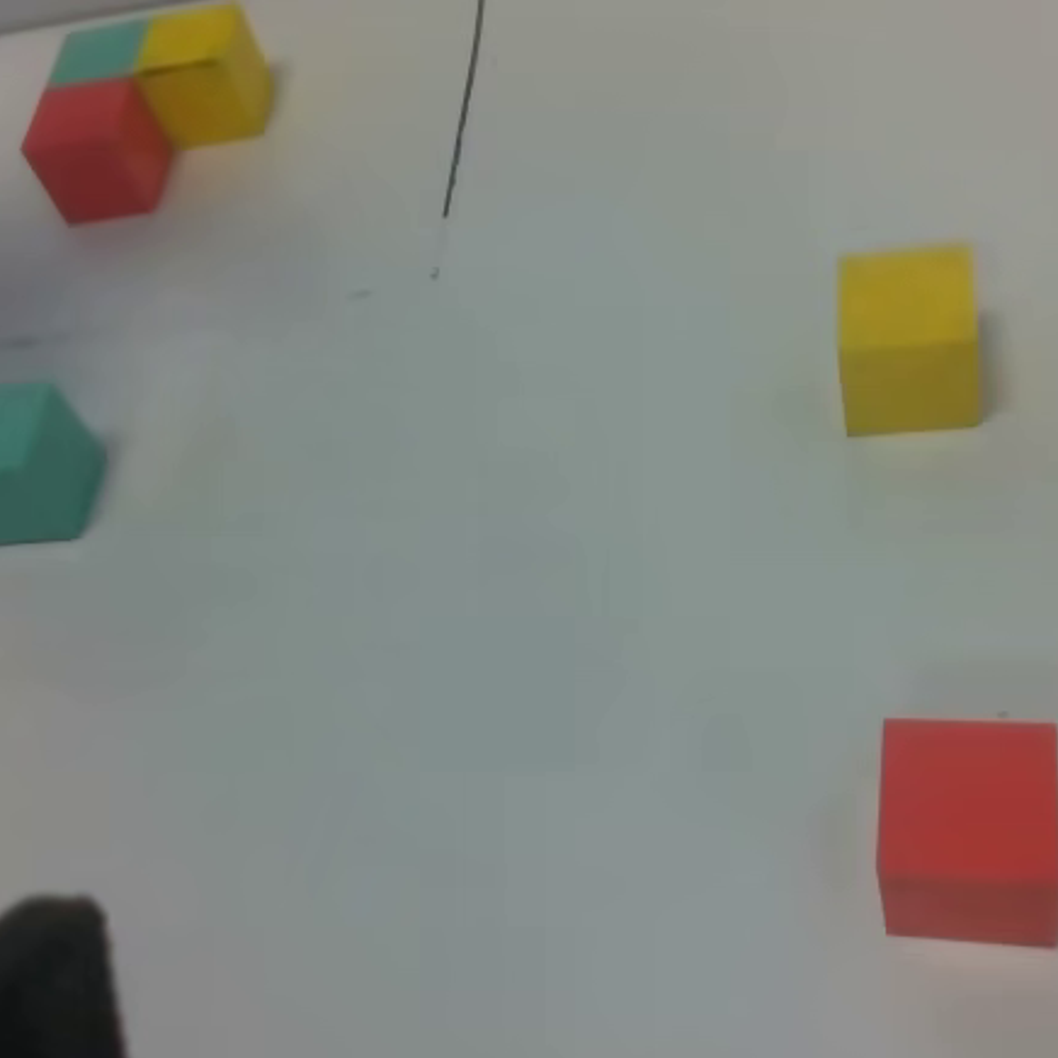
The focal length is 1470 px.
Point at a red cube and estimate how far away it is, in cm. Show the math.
Position in the image: (969, 826)
Edge pixels: (968, 939), (974, 720)
Size in pixels = sqrt((974 - 968)^2 + (939 - 720)^2) = 219 px
Actual size ≈ 4.9 cm
Distance from the camera = focal length * actual size / size in pixels = 1470 * 4.9 / 219 = 32.9 cm
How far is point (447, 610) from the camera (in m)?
0.418
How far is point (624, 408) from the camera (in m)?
0.453
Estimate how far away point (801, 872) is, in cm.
35.2
